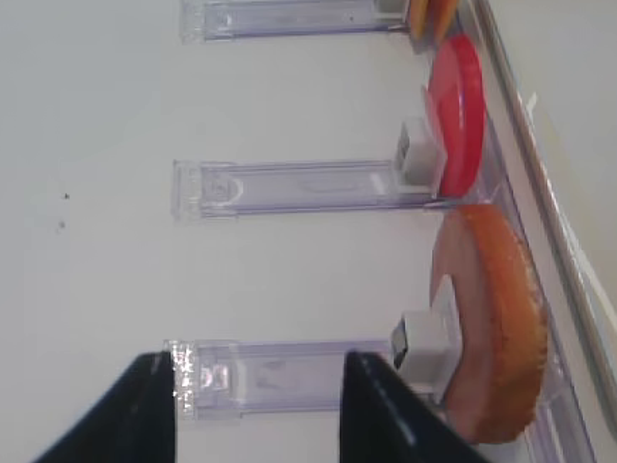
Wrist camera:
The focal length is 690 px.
**Not the pixel distance, the real one: how far is the point at column 457, row 122 from the point at column 479, row 320? (in metres) Leave out the unit.**
0.118

**how far away is the point at column 272, row 188 from the point at column 46, row 426
(in metres) Leave out the unit.**
0.173

**the point at column 46, row 426 further from lens than the point at column 532, row 189**
no

**What depth would a depth sensor at the camera report for the point at column 457, row 122? (in metres) Leave out the unit.**
0.346

